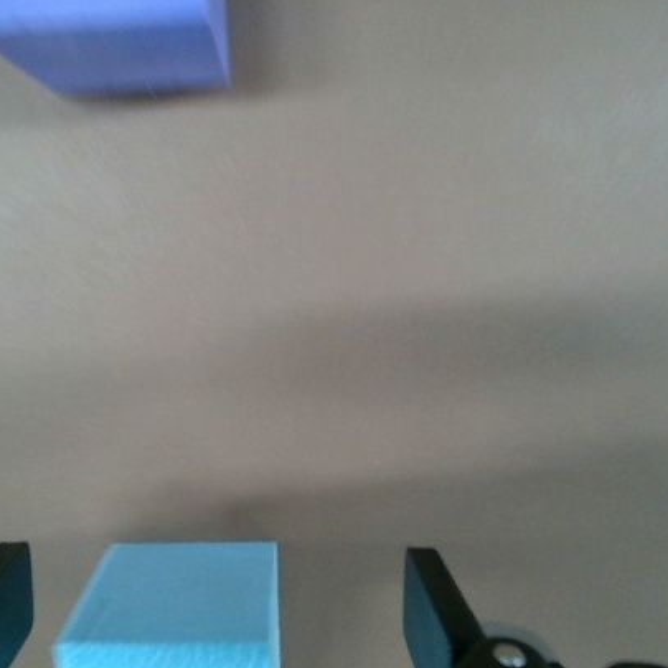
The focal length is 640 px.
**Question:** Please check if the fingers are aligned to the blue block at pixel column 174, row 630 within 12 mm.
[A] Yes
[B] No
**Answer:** B

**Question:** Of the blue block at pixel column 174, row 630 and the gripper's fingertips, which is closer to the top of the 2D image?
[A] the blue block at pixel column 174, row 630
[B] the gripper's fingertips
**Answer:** B

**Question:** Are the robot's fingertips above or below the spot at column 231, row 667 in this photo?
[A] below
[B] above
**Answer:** B

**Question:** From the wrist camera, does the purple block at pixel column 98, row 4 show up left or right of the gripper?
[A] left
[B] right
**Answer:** A

